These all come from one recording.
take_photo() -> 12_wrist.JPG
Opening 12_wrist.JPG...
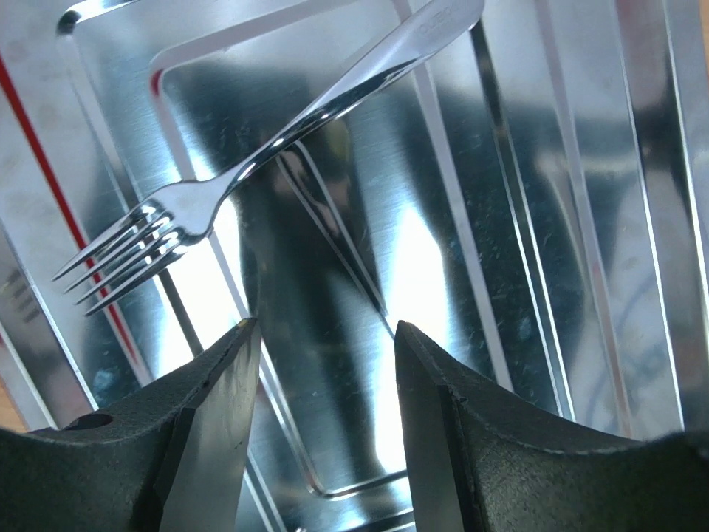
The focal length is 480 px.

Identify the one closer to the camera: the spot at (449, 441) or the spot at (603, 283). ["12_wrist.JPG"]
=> The spot at (449, 441)
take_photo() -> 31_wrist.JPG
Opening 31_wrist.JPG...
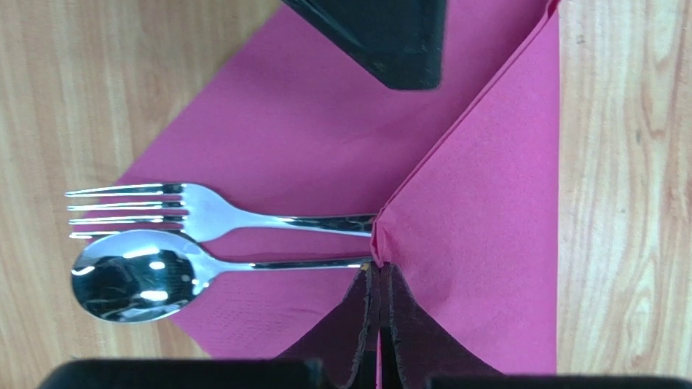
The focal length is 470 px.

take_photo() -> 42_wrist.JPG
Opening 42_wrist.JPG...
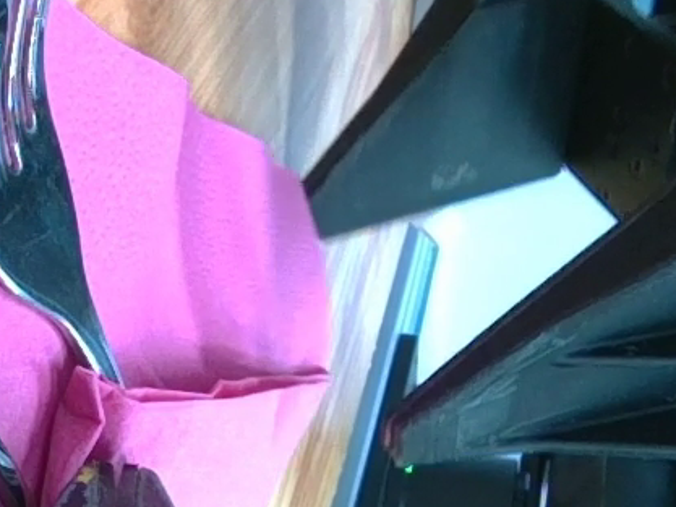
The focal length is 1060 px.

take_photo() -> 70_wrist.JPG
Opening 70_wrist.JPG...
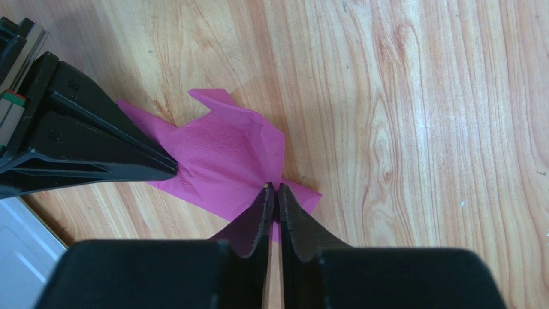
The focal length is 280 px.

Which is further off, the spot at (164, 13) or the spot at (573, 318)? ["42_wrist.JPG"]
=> The spot at (573, 318)
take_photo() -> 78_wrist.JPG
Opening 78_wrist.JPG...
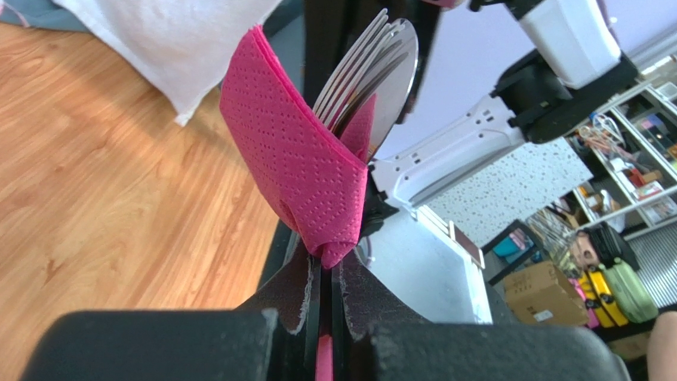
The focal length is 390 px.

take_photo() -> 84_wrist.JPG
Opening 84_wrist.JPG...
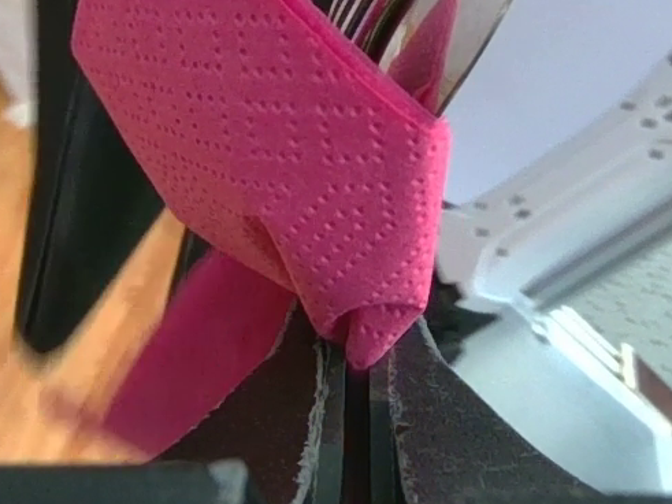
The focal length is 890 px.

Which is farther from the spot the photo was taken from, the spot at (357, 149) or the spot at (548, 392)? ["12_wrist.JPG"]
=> The spot at (548, 392)
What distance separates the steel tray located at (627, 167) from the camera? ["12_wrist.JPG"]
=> Roughly 17.5 centimeters
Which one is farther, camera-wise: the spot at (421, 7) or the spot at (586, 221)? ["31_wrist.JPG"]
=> The spot at (586, 221)
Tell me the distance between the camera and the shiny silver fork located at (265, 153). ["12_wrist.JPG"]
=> Roughly 16.2 centimeters
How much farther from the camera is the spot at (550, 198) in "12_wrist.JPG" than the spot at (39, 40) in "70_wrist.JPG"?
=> 3.9 centimeters
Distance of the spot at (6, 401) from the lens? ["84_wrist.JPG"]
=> Roughly 48.0 centimeters
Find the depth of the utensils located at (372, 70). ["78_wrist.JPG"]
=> Roughly 11.4 centimeters
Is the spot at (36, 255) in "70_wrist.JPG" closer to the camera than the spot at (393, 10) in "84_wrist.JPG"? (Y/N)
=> N
